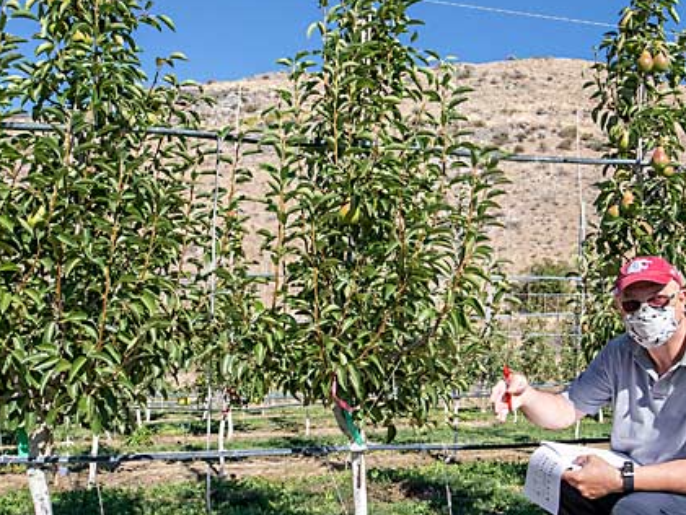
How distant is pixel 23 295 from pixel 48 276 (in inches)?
6.8

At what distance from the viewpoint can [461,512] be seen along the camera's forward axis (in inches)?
268

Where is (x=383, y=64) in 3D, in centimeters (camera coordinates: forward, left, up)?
(452, -22, 103)

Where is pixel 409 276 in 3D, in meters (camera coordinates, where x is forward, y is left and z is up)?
(4.29, -0.35, -0.10)

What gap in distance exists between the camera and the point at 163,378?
4.20 meters

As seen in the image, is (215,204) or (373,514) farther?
(373,514)

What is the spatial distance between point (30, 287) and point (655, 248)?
366 cm

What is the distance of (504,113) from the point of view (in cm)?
5236

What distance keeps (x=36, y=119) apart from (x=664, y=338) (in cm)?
318

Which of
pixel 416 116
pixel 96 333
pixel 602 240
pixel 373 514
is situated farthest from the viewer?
pixel 373 514

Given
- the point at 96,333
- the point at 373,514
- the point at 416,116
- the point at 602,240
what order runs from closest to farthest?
the point at 96,333 → the point at 416,116 → the point at 602,240 → the point at 373,514

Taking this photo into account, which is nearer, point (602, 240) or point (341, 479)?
point (602, 240)

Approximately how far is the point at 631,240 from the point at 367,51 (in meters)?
2.14

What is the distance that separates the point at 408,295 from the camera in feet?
14.2

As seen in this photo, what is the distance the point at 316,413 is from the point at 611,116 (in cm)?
1317

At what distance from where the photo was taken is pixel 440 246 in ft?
15.1

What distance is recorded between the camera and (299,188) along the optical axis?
432cm

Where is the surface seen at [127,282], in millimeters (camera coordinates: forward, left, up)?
(3947, 993, -120)

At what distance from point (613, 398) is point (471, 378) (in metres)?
0.78

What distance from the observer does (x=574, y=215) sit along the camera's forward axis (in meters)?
39.1

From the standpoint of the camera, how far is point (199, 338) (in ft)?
13.8

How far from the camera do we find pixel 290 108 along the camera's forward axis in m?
4.48
